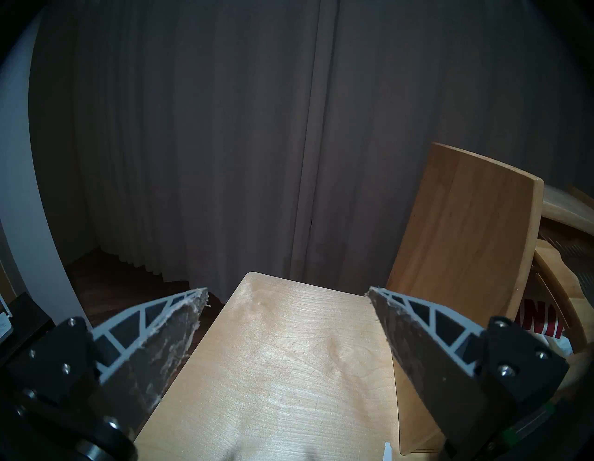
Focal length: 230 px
Which is nearer to us in this shot, the surface at <307, 50> or the surface at <172, 82>?
=> surface at <307, 50>
If you stretched a string from the surface at <308, 271> straight to the surface at <128, 199>, how long would it be? Use cm.
=> 123.5
So is the surface at <128, 199> further from the camera than 180 cm, would you say?
=> no
So how far away from us is the surface at <363, 221> in this picture? Use cm.
=> 107.3
